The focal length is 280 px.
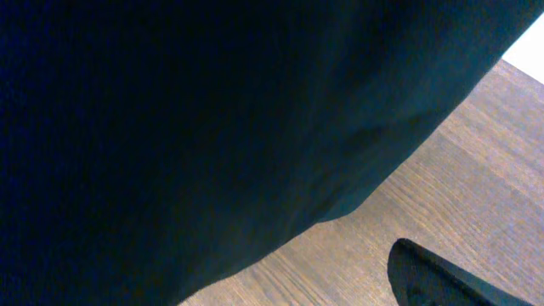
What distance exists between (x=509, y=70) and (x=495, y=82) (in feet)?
0.095

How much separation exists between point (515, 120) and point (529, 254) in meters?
0.157

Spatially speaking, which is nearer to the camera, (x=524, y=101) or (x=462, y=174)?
(x=462, y=174)

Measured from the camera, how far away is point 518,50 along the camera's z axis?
0.346 meters

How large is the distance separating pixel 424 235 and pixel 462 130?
14.0cm

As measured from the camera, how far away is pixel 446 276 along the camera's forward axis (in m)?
0.066

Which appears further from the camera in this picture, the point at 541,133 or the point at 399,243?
the point at 541,133

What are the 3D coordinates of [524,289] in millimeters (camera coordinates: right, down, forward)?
(255, 138, 275)

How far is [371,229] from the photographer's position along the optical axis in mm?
298

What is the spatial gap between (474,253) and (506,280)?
36 millimetres

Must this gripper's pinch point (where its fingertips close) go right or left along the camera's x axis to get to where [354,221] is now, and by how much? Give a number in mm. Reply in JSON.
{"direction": "right", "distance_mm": 94}

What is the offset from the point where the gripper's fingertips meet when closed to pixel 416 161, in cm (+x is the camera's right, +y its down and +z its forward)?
(17.3, -2.4, 22.7)

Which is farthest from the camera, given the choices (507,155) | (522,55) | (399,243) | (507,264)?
(522,55)

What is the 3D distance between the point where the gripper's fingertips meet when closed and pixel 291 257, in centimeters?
21.2

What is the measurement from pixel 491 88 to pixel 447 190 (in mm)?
155

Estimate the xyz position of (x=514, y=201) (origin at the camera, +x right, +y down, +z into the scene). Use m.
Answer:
(0.272, 0.055, 0.303)

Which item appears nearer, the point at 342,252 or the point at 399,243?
the point at 399,243

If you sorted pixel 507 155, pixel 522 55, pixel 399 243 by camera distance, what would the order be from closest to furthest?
pixel 399 243, pixel 507 155, pixel 522 55

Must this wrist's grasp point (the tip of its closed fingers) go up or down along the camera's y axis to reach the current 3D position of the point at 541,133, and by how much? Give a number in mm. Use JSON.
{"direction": "up", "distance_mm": 57}

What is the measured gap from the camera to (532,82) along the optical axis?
0.351 metres

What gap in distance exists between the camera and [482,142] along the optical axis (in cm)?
32.7

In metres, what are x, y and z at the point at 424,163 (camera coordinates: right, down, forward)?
(0.181, 0.013, 0.321)

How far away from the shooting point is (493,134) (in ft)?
1.081

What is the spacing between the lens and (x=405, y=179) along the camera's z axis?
31.5 cm

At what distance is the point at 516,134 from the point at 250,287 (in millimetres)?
358

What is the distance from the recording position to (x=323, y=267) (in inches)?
11.30

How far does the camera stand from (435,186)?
31.1cm
